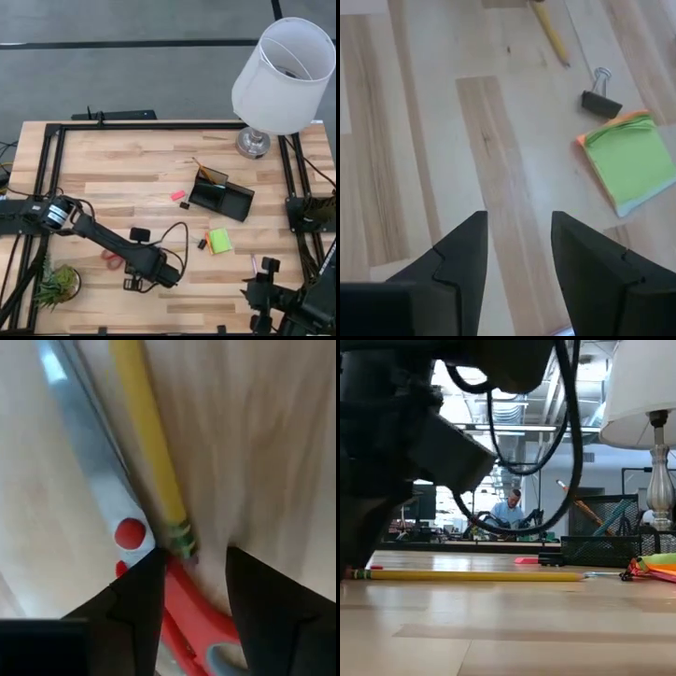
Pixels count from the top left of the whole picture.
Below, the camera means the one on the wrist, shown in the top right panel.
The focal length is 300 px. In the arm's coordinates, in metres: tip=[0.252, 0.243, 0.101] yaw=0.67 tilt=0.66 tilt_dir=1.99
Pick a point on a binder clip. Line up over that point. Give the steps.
Binder clip: at (601, 101)
Going straight down, the gripper lands at: (474, 238)
Error right in the picture: about 0.111 m
Error up in the picture: about 0.120 m
Picture right, in the arm's axes = (cos(yaw), sin(yaw)) = (cos(0.67), sin(0.67)) = (0.784, 0.621)
Picture up, in the arm's axes = (-sin(yaw), cos(yaw)) = (-0.621, 0.784)
Move = error right * picture right + error up * picture up = 0.111 * (0.784, 0.621) + 0.120 * (-0.621, 0.784) = (0.013, 0.163) m
Target = tip + move = (0.252, 0.243) + (0.013, 0.163) = (0.265, 0.406) m
Distance to move = sqrt(0.013^2 + 0.163^2) = 0.164 m
Lined up before moving (within 0.02 m)? 0.164 >= 0.02, so no
